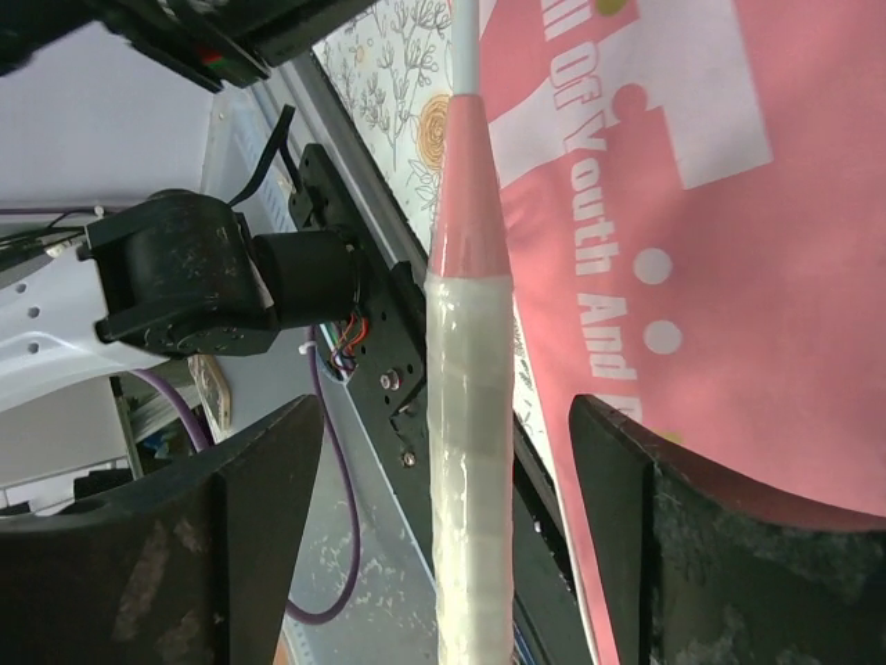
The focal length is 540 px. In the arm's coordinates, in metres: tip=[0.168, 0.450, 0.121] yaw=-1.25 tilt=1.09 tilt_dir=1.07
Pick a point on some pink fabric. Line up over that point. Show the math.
Pink fabric: pixel (706, 132)
Spot straight below the gripper: (468, 403)
Error right in the image ~ 0.030 m
Error up in the image ~ 0.077 m
Image right, in the arm's axes = (cos(yaw), sin(yaw)) = (cos(-1.25), sin(-1.25)) = (0.315, -0.949)
Image up, in the arm's axes = (-sin(yaw), cos(yaw)) = (0.949, 0.315)
Move = error right * image right + error up * image up = 0.030 * (0.315, -0.949) + 0.077 * (0.949, 0.315) = (0.083, -0.004) m
New position = tip + move = (0.168, 0.450) + (0.083, -0.004) = (0.251, 0.446) m
Length of the move = sqrt(0.083**2 + (-0.004)**2) = 0.083 m
Lined up already (within 0.02 m)? 0.083 >= 0.02, so no
